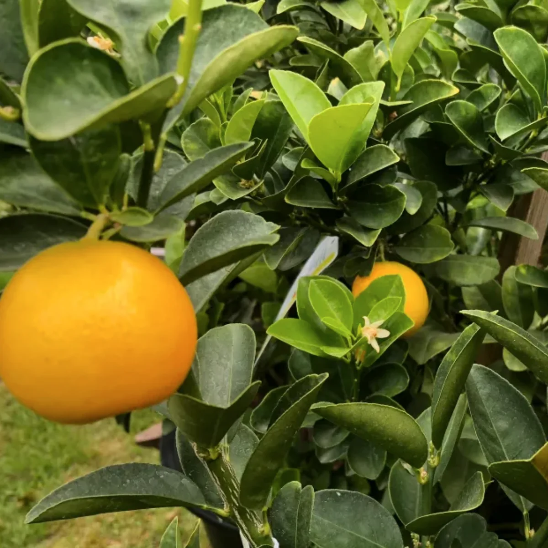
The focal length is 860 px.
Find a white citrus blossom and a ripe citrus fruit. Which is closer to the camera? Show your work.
White citrus blossom: pixel (373, 332), depth ≈ 41.9 cm
Ripe citrus fruit: pixel (409, 285), depth ≈ 46.1 cm
Comparison: 41.9 < 46.1
Answer: white citrus blossom
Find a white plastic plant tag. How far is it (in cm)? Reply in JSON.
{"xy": [307, 270], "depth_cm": 46.0}
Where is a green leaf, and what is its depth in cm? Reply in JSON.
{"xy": [117, 492], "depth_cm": 34.4}
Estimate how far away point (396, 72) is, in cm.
46.3
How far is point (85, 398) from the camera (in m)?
0.279
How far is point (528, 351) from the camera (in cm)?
34.4
